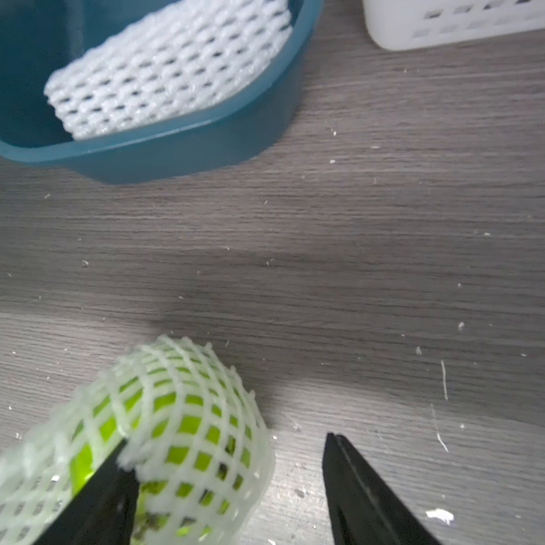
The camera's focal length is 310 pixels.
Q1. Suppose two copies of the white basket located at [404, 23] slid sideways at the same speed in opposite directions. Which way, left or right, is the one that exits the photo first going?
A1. right

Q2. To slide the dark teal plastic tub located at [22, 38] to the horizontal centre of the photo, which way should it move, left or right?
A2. right

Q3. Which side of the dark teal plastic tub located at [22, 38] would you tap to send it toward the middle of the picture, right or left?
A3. left

